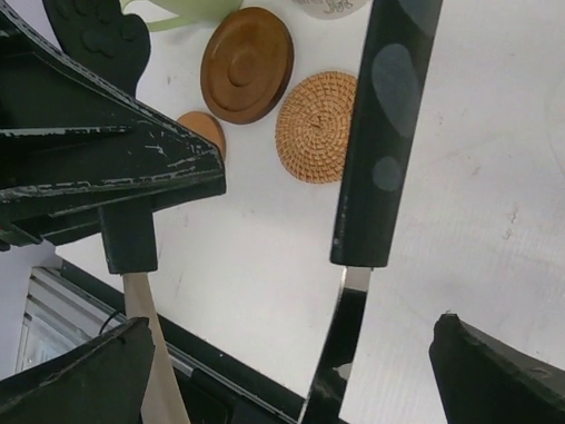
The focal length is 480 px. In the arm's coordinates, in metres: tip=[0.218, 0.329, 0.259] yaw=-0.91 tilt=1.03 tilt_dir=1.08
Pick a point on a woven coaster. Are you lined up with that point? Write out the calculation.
Woven coaster: at (313, 127)
Spot straight below the gripper: (483, 297)
Gap right in the picture: about -0.139 m
Gap up in the picture: about 0.149 m
Picture right, in the arm's axes = (cos(yaw), sin(yaw)) = (cos(-0.91), sin(-0.91)) = (0.614, -0.790)
Picture up, in the arm's axes = (-sin(yaw), cos(yaw)) = (0.790, 0.614)
Move = gap right * picture right + gap up * picture up = -0.139 * (0.614, -0.790) + 0.149 * (0.790, 0.614) = (0.032, 0.201) m
Goal = tip + move = (0.218, 0.329) + (0.032, 0.201) = (0.250, 0.530) m
Distance to move = sqrt(0.032^2 + 0.201^2) = 0.204 m
Lined up (within 0.02 m)? 0.204 >= 0.02, so no
